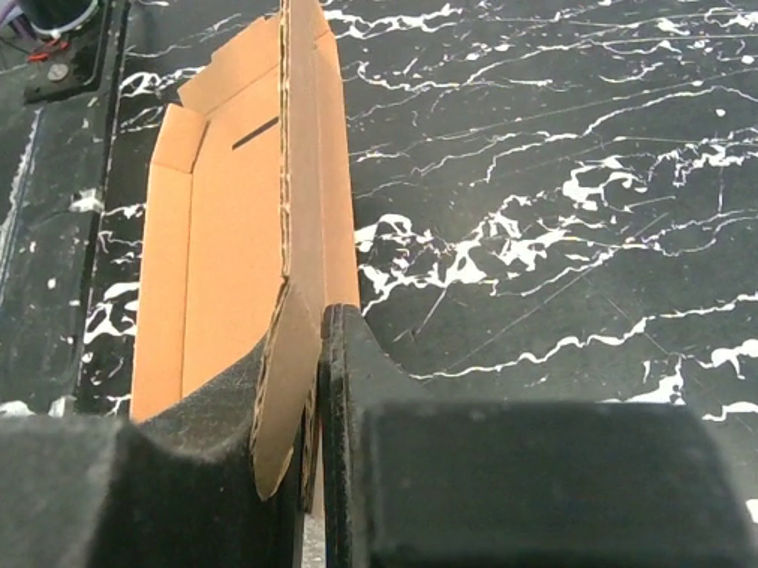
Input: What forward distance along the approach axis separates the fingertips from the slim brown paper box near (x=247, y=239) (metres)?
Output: The approach-axis offset between the TCP and the slim brown paper box near (x=247, y=239) is 0.140 m.
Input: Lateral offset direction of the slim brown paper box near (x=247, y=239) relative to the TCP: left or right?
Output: The side of the gripper that the slim brown paper box near (x=247, y=239) is on is the left.
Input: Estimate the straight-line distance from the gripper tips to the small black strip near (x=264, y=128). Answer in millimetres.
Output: Distance from the claw tips to the small black strip near (x=264, y=128) is estimated at 236 mm.
